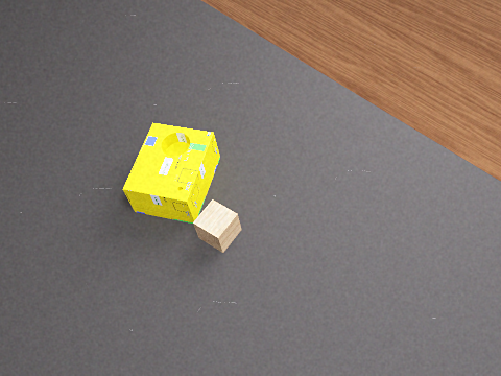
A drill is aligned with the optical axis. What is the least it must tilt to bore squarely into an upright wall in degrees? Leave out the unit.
57
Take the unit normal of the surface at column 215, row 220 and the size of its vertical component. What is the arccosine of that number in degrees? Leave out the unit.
0
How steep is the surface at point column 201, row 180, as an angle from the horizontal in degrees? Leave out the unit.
90
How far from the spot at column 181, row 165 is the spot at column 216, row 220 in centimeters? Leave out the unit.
8
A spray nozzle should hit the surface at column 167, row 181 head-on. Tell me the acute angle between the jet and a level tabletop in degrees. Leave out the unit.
90
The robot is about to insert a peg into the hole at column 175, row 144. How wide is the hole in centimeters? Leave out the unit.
3
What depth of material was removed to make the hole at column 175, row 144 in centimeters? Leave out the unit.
2
